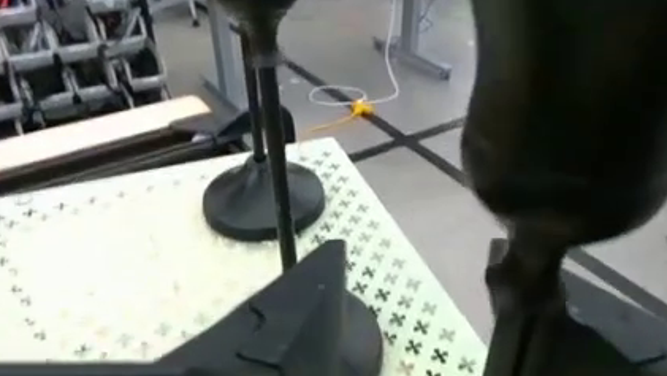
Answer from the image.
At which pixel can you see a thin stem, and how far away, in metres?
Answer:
[509, 343], 0.09 m
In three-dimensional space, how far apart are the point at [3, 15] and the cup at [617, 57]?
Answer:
approximately 2.17 m
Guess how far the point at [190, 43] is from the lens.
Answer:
approximately 3.38 m
